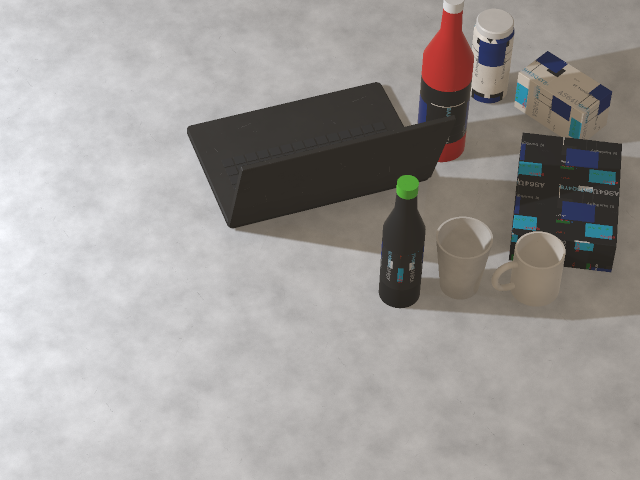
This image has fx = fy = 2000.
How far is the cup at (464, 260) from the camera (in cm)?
291.4
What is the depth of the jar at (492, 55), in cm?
308.1
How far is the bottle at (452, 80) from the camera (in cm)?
304.0
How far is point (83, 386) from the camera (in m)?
2.78
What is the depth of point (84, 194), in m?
3.02
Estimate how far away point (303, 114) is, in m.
3.13
